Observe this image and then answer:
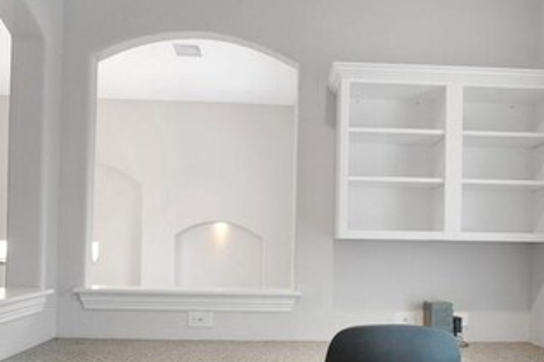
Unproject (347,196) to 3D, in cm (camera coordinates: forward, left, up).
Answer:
(261, -35, -8)

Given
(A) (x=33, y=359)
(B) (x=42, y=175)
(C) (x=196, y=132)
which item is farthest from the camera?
(C) (x=196, y=132)

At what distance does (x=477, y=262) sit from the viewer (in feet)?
9.13

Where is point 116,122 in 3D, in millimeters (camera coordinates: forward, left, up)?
(5865, 1553, 570)

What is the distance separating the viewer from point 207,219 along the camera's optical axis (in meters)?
5.82

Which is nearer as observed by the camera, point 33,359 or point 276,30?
point 33,359

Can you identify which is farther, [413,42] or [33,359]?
[413,42]

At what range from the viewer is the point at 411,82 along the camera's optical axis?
2624mm

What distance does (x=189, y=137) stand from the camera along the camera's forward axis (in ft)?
19.3

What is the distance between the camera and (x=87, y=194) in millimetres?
2812

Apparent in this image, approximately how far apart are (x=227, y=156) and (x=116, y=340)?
336 centimetres

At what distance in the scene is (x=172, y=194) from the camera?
585cm

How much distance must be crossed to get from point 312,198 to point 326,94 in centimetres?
53

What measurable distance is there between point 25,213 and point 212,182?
3.32 m

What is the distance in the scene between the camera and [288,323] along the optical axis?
2733 millimetres

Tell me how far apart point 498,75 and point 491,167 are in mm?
480

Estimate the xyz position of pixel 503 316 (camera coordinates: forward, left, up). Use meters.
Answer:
(2.75, -1.19, -0.69)

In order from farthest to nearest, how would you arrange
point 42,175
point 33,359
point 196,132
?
point 196,132
point 42,175
point 33,359

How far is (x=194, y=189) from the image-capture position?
5.86 metres

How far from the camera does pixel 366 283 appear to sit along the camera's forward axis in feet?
9.08

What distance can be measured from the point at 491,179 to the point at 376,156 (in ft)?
1.94

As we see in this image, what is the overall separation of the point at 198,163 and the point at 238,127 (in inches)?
21.8

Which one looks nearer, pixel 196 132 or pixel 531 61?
pixel 531 61
